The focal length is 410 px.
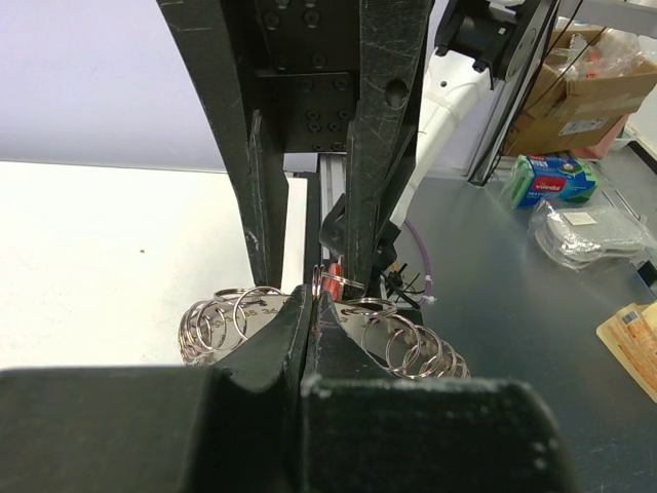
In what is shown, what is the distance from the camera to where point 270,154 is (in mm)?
161

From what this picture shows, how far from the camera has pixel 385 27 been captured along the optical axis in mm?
119

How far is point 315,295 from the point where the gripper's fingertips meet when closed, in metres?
0.013

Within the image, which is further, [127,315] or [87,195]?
[87,195]

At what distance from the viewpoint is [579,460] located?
440 mm

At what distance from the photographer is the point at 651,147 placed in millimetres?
2446

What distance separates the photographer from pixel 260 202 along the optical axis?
0.159 meters

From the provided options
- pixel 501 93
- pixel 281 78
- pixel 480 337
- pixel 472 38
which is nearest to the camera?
pixel 281 78

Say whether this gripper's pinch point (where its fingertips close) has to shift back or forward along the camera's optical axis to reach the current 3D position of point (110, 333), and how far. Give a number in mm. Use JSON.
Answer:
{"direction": "forward", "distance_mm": 344}

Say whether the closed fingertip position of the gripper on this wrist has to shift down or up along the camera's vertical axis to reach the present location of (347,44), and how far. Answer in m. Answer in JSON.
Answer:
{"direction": "up", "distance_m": 0.088}

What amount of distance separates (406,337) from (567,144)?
0.948 meters

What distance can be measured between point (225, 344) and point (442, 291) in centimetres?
46.9

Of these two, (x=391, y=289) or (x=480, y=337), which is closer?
(x=480, y=337)

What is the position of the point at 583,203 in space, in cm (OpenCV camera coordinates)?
(43.8, -8.0, 68.1)

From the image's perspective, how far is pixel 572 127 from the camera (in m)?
0.849

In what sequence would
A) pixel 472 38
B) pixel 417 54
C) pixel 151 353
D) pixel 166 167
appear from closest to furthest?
1. pixel 417 54
2. pixel 472 38
3. pixel 151 353
4. pixel 166 167

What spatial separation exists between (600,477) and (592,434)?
45 millimetres

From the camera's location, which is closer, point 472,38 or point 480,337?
point 472,38

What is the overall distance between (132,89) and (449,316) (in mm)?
618

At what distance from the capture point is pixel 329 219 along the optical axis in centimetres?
47.9

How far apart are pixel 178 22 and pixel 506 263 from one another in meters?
0.610

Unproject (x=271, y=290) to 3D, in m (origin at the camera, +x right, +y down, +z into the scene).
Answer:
(-0.023, 0.016, 0.169)

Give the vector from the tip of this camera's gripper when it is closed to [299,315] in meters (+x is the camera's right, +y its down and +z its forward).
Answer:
(-0.003, 0.001, -0.038)

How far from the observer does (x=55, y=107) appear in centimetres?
68.4

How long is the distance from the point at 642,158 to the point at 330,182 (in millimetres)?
2659

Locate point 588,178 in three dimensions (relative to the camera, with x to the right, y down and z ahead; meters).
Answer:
(0.439, -0.122, 0.669)

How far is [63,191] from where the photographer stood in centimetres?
65.5
